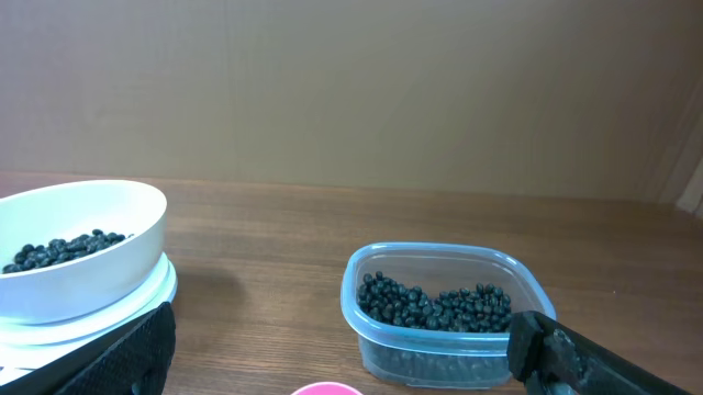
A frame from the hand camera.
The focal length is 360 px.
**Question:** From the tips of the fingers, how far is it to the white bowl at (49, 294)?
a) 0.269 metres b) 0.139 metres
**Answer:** a

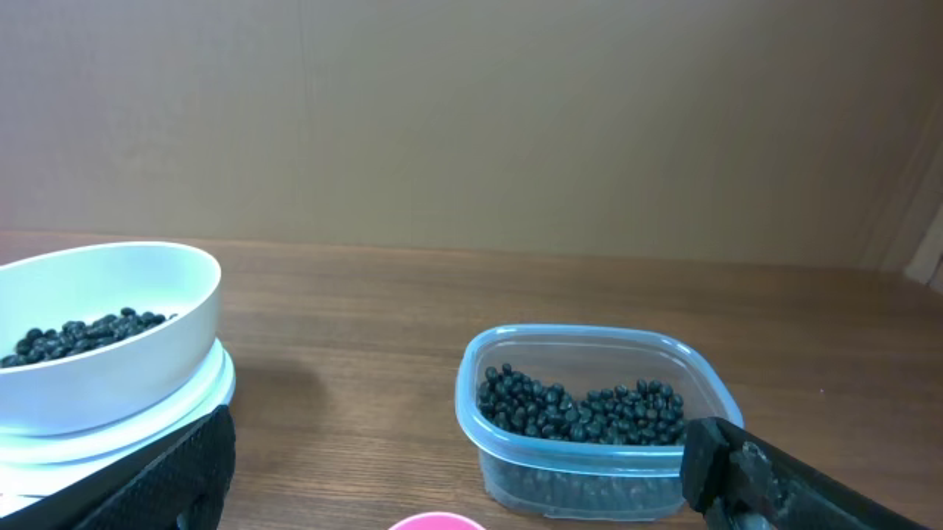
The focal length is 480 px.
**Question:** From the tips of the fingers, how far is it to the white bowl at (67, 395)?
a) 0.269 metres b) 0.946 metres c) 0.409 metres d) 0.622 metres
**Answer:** a

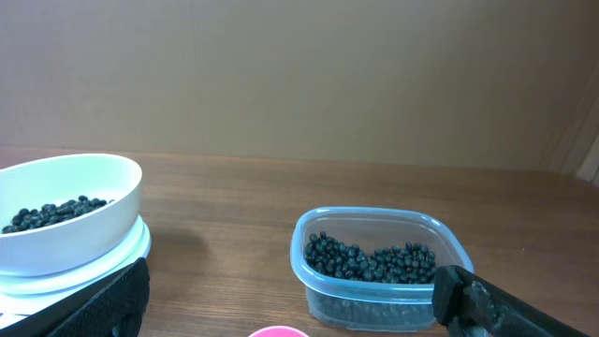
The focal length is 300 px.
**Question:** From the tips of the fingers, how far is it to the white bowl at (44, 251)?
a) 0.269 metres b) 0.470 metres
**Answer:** a

